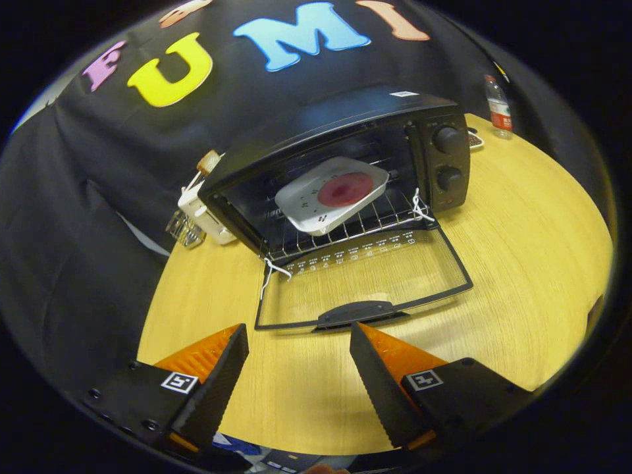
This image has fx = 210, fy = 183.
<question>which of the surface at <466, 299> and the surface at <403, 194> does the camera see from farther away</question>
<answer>The surface at <403, 194>.</answer>
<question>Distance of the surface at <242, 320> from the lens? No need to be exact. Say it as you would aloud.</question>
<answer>Thirty centimetres.</answer>
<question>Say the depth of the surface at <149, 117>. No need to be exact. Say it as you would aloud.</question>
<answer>Forty-one centimetres.</answer>
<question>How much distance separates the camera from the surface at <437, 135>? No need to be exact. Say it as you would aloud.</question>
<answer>Seventeen centimetres.</answer>
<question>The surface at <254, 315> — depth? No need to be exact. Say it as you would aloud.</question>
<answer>Thirty centimetres.</answer>
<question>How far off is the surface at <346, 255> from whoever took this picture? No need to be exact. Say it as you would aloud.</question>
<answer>Thirty-one centimetres.</answer>
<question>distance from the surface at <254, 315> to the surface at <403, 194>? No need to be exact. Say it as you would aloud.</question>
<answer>Thirty-one centimetres.</answer>
